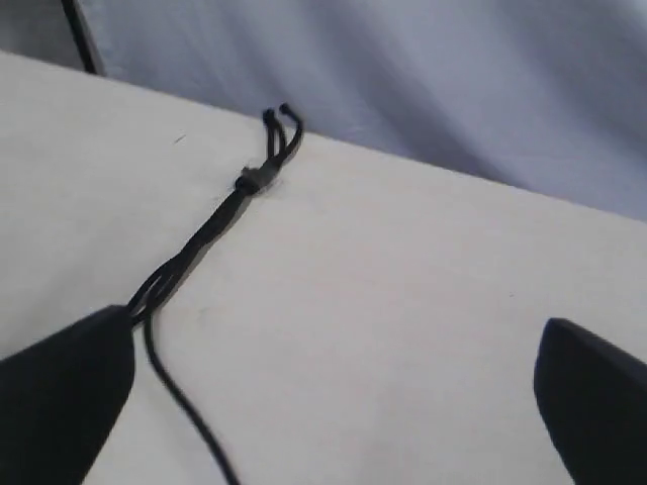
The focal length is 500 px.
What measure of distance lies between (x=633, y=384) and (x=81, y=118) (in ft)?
2.06

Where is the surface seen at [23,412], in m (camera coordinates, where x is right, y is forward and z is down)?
(-0.048, 0.081, 0.030)

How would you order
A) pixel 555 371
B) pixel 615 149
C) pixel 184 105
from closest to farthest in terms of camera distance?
pixel 555 371 < pixel 184 105 < pixel 615 149

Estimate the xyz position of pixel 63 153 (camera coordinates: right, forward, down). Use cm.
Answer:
(-28.3, 54.8, -7.7)

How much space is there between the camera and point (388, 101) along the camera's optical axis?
89.6 cm

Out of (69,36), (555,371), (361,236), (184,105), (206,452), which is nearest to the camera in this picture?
(555,371)

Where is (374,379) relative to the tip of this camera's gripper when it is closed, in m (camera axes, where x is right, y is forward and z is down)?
(0.038, 0.262, 0.086)

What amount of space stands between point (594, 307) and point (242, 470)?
32.6cm

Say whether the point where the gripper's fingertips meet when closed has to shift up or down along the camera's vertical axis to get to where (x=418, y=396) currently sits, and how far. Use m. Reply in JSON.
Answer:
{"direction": "down", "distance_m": 0.096}

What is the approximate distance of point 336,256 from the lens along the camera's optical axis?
466mm

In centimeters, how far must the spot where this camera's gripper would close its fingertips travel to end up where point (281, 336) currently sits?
29.0

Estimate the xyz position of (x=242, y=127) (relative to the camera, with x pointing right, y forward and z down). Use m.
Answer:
(-0.098, 0.602, -0.115)

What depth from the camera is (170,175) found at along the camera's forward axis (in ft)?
1.75

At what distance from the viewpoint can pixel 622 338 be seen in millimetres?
422

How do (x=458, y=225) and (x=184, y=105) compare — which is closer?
(x=458, y=225)

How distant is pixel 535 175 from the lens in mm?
878

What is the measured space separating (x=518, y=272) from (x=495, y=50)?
0.45 meters

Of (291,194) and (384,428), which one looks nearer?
(384,428)

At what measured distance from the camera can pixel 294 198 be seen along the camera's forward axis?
51.9 centimetres

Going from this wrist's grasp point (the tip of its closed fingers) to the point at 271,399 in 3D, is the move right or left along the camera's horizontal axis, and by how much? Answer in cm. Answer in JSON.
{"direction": "left", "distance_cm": 3.9}

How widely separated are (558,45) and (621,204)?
30.0 cm

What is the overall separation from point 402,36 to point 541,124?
0.878ft

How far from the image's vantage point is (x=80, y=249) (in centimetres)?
45.4

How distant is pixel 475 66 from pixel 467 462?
63.3cm

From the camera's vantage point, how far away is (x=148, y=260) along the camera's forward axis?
0.45 meters

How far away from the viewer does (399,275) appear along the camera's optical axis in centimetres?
45.4
